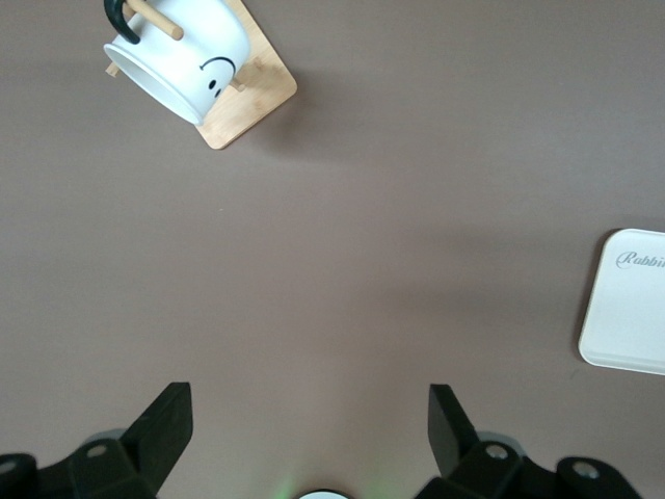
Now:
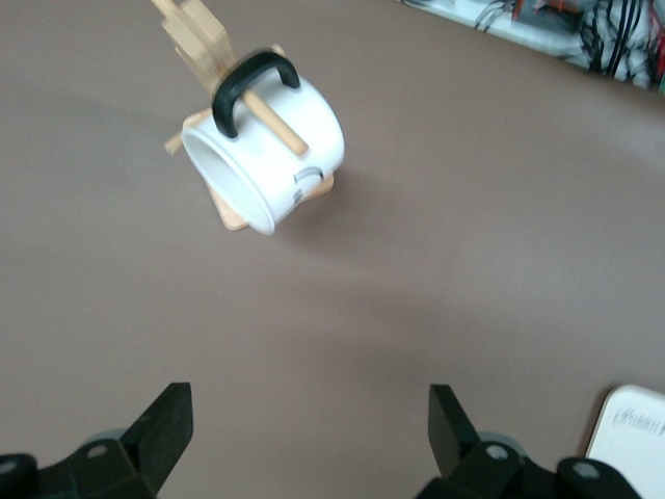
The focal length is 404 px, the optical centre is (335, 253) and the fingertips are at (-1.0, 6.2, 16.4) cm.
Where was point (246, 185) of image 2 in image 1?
[165, 86]
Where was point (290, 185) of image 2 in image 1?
[199, 75]
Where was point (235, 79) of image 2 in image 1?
out of view
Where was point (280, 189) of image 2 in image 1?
[192, 82]
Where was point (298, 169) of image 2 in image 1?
[203, 60]
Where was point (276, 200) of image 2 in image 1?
[189, 91]
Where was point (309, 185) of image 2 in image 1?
[222, 75]
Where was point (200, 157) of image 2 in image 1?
[134, 74]
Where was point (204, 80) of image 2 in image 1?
out of view
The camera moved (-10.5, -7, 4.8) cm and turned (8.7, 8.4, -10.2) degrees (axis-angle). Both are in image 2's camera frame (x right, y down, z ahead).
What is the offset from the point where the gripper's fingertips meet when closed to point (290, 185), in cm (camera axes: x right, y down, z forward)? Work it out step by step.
Match in image 1: (199, 75)
Lens distortion: small
With the camera's turn undone = (199, 75) rotated by (-8.7, -8.4, 10.2) degrees = (169, 111)
Shift in x = 169 - 290 = -121 px
Pixels from centre = 169 - 335 = -166 px
Depth = (focal length * move right - pixels from centre * move ahead) / shift = (404 * (-10.5) - (-166) * 4.8) / (-121) = (-4242 - (-796.8)) / (-121) = -3445.2 / (-121) = 28.5 cm
Right of the camera = (x - centre x) * depth / focal length = (290 - 335) * 28.5 / 404 = -3.2 cm
Down from the camera = (y - centre y) * depth / focal length = (185 - 253) * 28.5 / 404 = -4.8 cm
Offset = (right, down, depth) - fingertips = (-3.2, -4.8, 28.5) - (-1.0, 6.2, 16.4) = (-2.2, -11.0, 12.1) cm
Would the fingertips close on that exact spot? no
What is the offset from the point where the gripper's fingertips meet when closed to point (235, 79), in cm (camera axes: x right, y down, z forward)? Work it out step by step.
Match in image 1: out of view, so can't triangulate
Depth: about 23.3 cm
Right of the camera = (x - centre x) * depth / focal length = (235 - 335) * 23.3 / 404 = -5.8 cm
Down from the camera = (y - centre y) * depth / focal length = (79 - 253) * 23.3 / 404 = -10.0 cm
Offset = (right, down, depth) - fingertips = (-5.8, -10.0, 23.3) - (-1.0, 6.2, 16.4) = (-4.8, -16.2, 6.9) cm
Would the fingertips close on that exact spot? no
